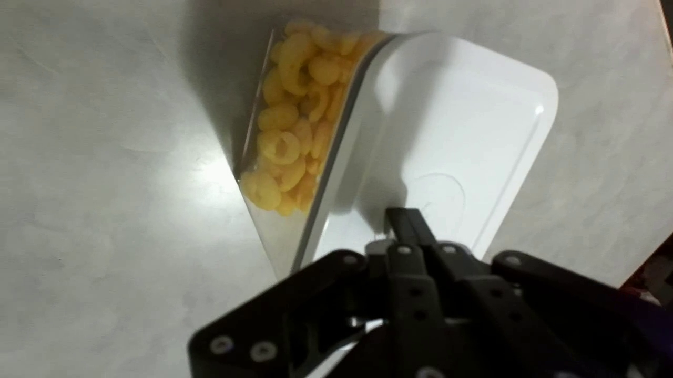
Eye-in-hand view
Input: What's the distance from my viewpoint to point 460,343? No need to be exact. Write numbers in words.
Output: Nine centimetres
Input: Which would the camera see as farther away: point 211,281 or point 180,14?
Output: Point 211,281
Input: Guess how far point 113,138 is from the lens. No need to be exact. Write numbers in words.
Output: Twenty-six centimetres
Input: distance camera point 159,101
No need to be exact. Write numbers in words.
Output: Twenty-six centimetres
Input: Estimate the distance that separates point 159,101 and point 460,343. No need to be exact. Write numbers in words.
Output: Twenty-five centimetres
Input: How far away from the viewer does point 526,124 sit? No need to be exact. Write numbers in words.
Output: Seventeen centimetres
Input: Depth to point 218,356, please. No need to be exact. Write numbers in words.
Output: Eight centimetres
